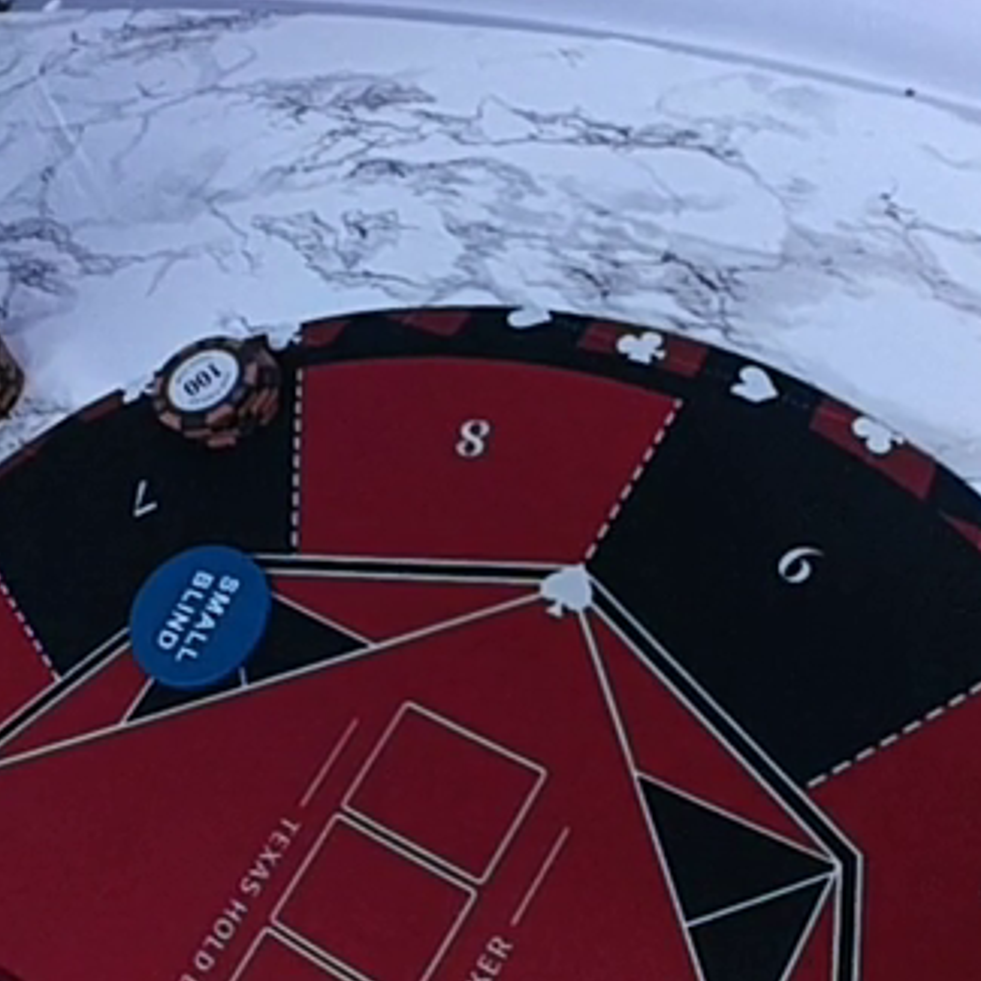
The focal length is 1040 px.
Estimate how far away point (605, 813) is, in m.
0.267
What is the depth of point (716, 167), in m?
0.393
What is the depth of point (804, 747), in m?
0.268
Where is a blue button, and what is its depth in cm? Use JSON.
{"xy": [200, 611], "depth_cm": 31.1}
